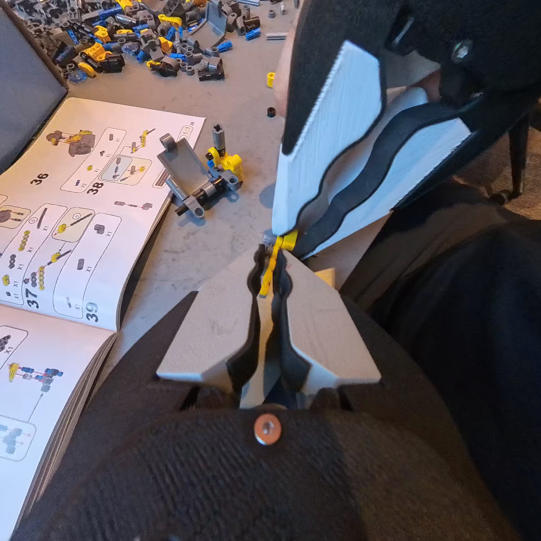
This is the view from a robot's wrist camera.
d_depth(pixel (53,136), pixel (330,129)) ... 99 mm
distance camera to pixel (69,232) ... 148 mm
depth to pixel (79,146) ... 185 mm
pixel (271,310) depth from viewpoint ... 145 mm
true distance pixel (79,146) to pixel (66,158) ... 14 mm
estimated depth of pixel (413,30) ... 70 mm
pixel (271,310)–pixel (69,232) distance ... 141 mm
